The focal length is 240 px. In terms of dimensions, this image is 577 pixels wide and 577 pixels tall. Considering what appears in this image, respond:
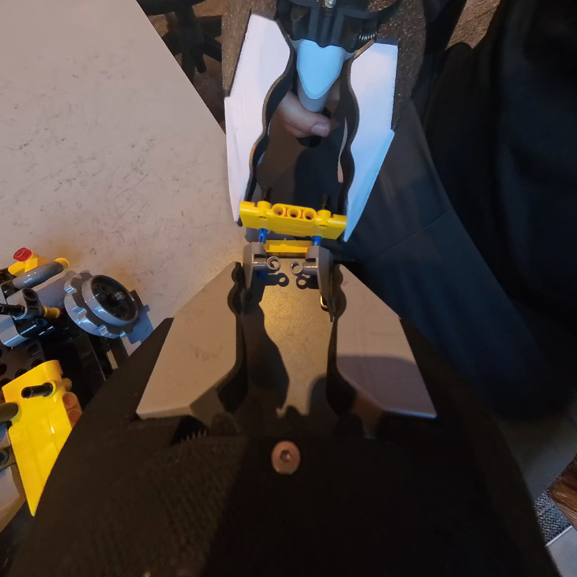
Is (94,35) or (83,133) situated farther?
(94,35)

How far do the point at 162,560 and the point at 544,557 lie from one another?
0.063 meters

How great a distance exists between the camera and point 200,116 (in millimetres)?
187

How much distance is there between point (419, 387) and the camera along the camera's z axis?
0.068 metres

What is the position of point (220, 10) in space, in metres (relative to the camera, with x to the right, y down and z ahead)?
(-0.285, -1.170, 1.018)

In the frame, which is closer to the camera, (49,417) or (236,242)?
(49,417)

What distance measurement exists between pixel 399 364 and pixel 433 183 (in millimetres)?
245

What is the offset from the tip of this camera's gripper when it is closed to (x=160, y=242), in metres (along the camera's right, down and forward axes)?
(-0.086, -0.016, 0.011)

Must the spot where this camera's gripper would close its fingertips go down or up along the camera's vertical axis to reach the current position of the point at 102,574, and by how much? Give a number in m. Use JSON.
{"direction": "down", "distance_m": 0.058}

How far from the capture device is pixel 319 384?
0.454ft

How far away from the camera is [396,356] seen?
0.076m

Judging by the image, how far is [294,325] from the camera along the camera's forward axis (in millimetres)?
147

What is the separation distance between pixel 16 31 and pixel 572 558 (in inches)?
57.09

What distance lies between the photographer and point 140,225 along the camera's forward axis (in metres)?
0.167

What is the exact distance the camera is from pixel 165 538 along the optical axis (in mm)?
40

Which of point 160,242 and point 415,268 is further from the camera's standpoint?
point 415,268

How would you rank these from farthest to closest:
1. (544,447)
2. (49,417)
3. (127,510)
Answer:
(544,447)
(49,417)
(127,510)

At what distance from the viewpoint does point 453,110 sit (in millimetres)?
228

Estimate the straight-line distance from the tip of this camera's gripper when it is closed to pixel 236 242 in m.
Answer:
0.039

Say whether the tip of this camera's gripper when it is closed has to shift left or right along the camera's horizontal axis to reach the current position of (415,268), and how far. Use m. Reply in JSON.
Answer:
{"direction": "right", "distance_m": 0.129}

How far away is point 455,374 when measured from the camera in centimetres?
7.1

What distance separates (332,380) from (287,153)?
187 mm

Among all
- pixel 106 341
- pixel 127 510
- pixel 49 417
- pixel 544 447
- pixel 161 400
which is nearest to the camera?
pixel 127 510

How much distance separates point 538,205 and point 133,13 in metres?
0.374

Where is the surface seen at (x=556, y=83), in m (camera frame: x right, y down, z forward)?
(0.175, -0.134, 0.158)

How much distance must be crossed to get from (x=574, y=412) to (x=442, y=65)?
0.362 meters

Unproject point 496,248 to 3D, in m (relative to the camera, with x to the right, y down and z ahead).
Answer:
(0.192, -0.037, 0.224)
